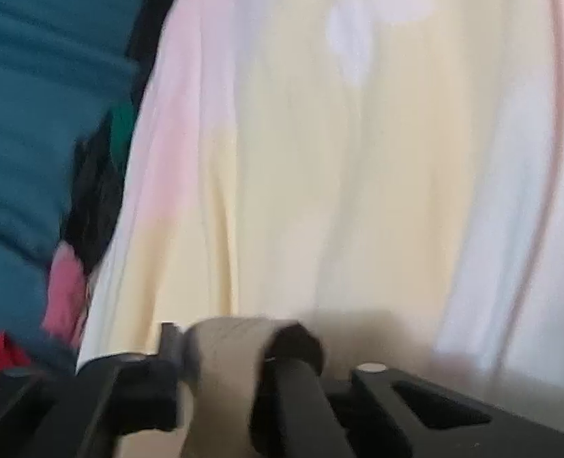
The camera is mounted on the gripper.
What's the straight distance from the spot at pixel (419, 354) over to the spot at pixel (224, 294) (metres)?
0.129

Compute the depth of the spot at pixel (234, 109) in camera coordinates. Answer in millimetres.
278

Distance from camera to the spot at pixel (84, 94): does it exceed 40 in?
yes

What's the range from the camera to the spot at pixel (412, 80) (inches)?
5.9

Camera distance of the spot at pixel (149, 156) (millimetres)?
378

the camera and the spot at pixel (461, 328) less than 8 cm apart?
no

